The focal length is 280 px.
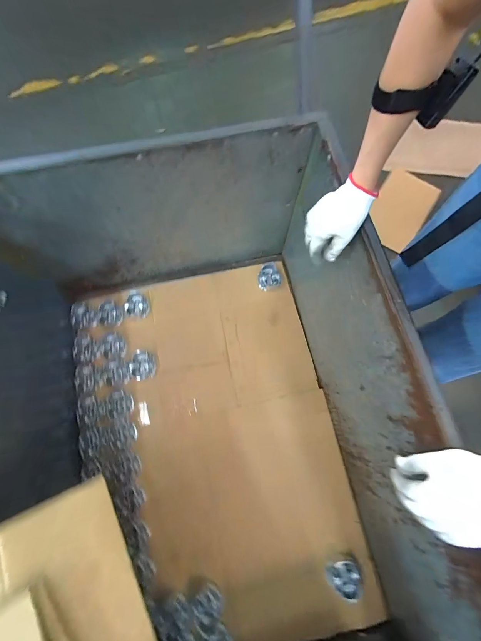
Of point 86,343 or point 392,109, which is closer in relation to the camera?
point 392,109

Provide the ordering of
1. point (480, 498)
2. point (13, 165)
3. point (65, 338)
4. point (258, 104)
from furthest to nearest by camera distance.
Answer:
point (258, 104) > point (65, 338) > point (13, 165) > point (480, 498)

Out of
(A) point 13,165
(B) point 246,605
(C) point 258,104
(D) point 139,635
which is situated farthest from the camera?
(C) point 258,104

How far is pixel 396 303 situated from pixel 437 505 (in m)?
0.271

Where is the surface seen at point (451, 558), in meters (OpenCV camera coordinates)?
(0.312, 0.351, 0.413)

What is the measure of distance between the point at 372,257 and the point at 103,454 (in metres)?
0.832

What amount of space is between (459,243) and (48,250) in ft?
2.804

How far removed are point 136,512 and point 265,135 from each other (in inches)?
37.57

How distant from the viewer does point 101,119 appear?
1335 millimetres

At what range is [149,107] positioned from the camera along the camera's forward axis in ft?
4.425

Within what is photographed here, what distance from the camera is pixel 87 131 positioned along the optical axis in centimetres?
136.3

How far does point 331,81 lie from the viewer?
1413 millimetres

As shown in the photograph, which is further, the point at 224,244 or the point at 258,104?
the point at 258,104

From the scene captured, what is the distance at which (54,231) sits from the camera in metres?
0.636

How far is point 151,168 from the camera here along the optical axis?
548 mm

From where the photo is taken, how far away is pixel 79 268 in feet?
2.545

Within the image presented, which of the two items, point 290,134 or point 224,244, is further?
point 224,244

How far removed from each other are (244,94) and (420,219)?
1.055 metres

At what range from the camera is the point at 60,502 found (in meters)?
0.380

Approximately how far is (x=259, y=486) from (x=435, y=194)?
1390mm

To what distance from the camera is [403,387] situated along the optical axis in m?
0.440

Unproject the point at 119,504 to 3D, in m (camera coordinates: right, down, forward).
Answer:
(-0.324, 0.494, 0.750)

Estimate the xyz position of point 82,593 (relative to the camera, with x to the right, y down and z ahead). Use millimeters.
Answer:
(-206, 358, 366)
